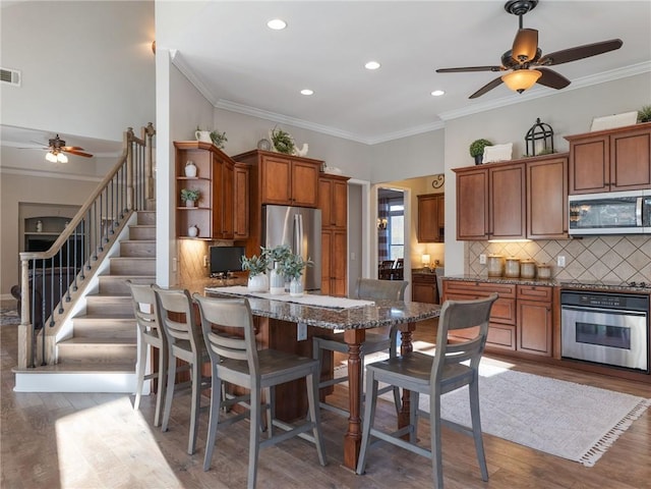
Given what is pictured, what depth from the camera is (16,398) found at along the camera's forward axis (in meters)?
3.51

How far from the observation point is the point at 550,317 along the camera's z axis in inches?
175

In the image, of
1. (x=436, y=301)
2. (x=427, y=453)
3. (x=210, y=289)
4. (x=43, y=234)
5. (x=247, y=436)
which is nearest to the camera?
(x=427, y=453)

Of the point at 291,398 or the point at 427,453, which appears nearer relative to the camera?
the point at 427,453

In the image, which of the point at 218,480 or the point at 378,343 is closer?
the point at 218,480

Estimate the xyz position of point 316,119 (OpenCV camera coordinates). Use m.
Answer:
(-0.13, -1.89, 6.38)

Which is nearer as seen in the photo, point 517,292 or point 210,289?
point 210,289

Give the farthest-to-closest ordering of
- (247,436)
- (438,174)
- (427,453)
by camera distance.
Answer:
1. (438,174)
2. (247,436)
3. (427,453)

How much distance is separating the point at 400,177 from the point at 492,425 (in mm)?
4789

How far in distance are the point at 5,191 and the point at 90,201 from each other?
6.71 metres

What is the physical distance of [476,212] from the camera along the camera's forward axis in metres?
5.36

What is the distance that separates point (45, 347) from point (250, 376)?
282cm

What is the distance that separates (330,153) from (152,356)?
4402 mm

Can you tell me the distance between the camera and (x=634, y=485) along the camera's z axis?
224 centimetres

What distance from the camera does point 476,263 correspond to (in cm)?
571

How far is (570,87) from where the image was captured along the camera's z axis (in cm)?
484

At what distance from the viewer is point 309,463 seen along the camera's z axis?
2.46m

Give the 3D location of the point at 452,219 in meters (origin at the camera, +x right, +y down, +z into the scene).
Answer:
(1.80, -0.35, 5.98)

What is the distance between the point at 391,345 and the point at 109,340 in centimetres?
283

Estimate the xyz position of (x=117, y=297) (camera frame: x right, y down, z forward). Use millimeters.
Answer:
(-2219, 570, 4492)

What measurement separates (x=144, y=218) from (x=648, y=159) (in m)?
5.86

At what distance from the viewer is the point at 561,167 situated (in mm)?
4637

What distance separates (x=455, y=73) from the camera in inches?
180
